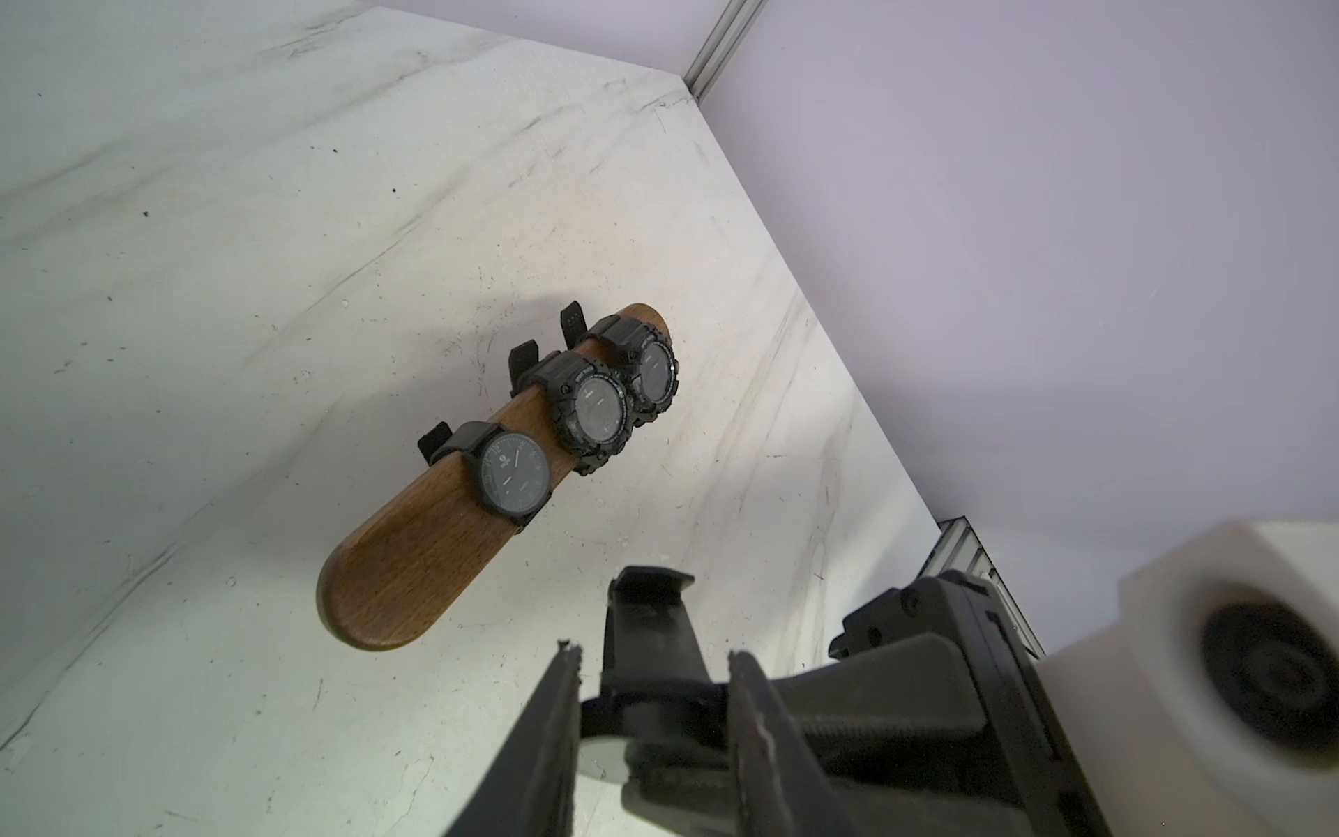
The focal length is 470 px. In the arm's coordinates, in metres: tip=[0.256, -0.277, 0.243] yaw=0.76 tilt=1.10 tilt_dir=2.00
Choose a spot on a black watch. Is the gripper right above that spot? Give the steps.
Black watch: pixel (509, 460)
Where the gripper would land: (651, 679)
Offset right in the picture: about -0.005 m
Offset up in the picture: about 0.096 m
Picture right, in the arm's axes = (cos(yaw), sin(yaw)) = (cos(0.76), sin(0.76)) = (0.725, 0.689)
Picture up, in the arm's axes = (-sin(yaw), cos(yaw)) = (-0.689, 0.725)
Move = offset right * picture right + offset up * picture up = -0.005 * (0.725, 0.689) + 0.096 * (-0.689, 0.725) = (-0.070, 0.066) m
Goal = tip + move = (0.256, -0.277) + (-0.070, 0.066) = (0.186, -0.211) m
Distance to move = sqrt((-0.070)^2 + 0.066^2) = 0.096 m
Lined up (within 0.02 m)? 0.096 >= 0.02, so no
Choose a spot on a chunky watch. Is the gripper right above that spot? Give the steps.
Chunky watch: pixel (648, 367)
Where the gripper would land: (651, 679)
Offset right in the picture: about 0.070 m
Offset up in the picture: about 0.174 m
Picture right, in the arm's axes = (cos(yaw), sin(yaw)) = (cos(0.76), sin(0.76)) = (0.725, 0.689)
Picture up, in the arm's axes = (-sin(yaw), cos(yaw)) = (-0.689, 0.725)
Move = offset right * picture right + offset up * picture up = 0.070 * (0.725, 0.689) + 0.174 * (-0.689, 0.725) = (-0.069, 0.174) m
Goal = tip + move = (0.256, -0.277) + (-0.069, 0.174) = (0.187, -0.103) m
Distance to move = sqrt((-0.069)^2 + 0.174^2) = 0.187 m
Lined up (within 0.02 m)? 0.187 >= 0.02, so no
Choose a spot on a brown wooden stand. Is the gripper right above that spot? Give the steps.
Brown wooden stand: pixel (411, 559)
Where the gripper would land: (651, 679)
Offset right in the picture: about -0.037 m
Offset up in the picture: about 0.048 m
Picture right, in the arm's axes = (cos(yaw), sin(yaw)) = (cos(0.76), sin(0.76)) = (0.725, 0.689)
Picture up, in the arm's axes = (-sin(yaw), cos(yaw)) = (-0.689, 0.725)
Move = offset right * picture right + offset up * picture up = -0.037 * (0.725, 0.689) + 0.048 * (-0.689, 0.725) = (-0.060, 0.009) m
Goal = tip + move = (0.256, -0.277) + (-0.060, 0.009) = (0.196, -0.268) m
Distance to move = sqrt((-0.060)^2 + 0.009^2) = 0.061 m
Lined up (within 0.02 m)? 0.061 >= 0.02, so no
